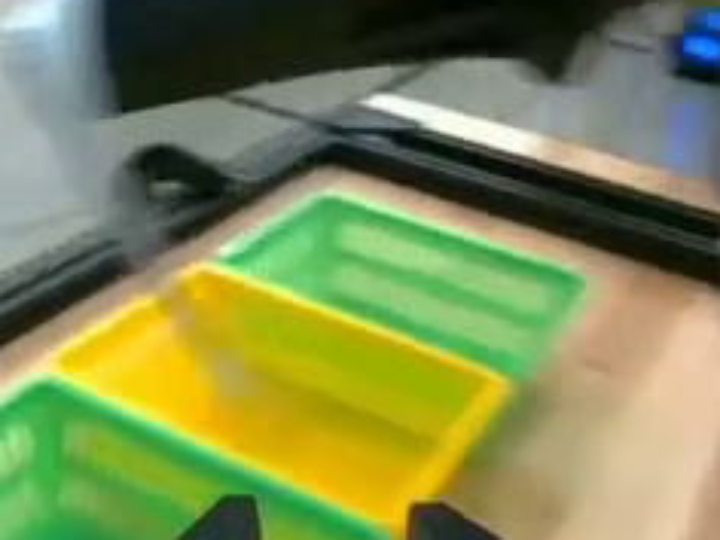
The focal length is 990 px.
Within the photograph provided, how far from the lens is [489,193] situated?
0.70 metres

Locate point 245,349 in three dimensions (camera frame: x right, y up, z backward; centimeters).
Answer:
(-5.4, -3.7, -45.7)

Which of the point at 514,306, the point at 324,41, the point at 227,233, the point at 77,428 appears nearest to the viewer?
the point at 324,41

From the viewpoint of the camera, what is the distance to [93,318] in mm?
506

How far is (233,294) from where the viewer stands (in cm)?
45.0

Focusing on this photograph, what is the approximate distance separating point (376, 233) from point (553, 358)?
116 millimetres

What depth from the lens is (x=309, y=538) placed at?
0.32 m

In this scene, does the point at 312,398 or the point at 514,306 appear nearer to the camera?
the point at 312,398

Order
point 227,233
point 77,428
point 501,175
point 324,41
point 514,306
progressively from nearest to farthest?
point 324,41
point 77,428
point 514,306
point 227,233
point 501,175

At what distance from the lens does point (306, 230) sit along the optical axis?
53.8 cm

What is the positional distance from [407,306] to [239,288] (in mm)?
121

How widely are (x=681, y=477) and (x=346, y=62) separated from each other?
36.7cm

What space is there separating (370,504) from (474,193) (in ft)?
1.10

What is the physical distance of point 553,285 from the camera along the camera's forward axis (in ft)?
1.66

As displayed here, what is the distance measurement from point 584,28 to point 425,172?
0.57 m

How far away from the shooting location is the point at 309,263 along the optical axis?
54.1 cm

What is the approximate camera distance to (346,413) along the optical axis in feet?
1.45

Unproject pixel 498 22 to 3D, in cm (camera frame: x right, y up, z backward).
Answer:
(2.0, 3.7, -15.6)

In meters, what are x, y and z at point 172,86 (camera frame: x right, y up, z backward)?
(-0.026, 0.025, -0.136)

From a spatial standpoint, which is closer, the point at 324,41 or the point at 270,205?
the point at 324,41

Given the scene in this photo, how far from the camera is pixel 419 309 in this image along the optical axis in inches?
21.12

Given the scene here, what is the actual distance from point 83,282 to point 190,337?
105 millimetres

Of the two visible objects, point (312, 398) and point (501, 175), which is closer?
point (312, 398)
